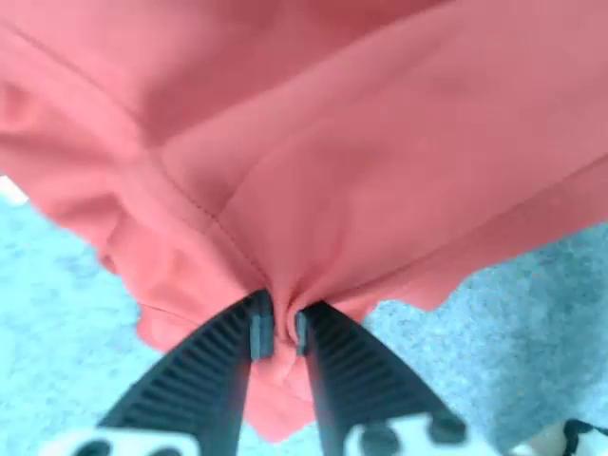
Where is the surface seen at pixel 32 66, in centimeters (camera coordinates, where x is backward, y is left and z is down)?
(-16.5, 10.4, -6.2)

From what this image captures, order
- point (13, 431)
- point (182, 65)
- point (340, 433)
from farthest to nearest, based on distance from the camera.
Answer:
point (13, 431) > point (182, 65) > point (340, 433)

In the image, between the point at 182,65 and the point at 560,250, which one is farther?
the point at 560,250

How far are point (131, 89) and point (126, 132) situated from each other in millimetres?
17

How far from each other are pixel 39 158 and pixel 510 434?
27.5cm

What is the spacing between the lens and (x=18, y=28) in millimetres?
161

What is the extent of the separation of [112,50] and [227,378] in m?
0.133

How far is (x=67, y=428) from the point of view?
0.248 m

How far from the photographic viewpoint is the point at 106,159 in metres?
0.177

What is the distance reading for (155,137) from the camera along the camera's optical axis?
0.569ft

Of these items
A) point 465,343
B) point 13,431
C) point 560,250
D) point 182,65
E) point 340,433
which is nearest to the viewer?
point 340,433

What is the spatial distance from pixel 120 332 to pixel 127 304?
0.74 inches

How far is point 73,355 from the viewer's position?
23.0cm

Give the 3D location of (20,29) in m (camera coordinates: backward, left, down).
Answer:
(-0.161, 0.106, -0.075)

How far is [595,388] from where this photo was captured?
0.233m

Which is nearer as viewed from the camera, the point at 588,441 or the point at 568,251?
the point at 568,251

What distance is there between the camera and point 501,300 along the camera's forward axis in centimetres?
21.5

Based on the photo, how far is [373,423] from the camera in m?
0.081

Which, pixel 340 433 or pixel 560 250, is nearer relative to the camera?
pixel 340 433

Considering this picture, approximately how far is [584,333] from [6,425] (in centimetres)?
32.6

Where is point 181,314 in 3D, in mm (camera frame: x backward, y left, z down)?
(-197, 55, 39)

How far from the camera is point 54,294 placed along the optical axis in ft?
0.709

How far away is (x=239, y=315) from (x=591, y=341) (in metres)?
0.201
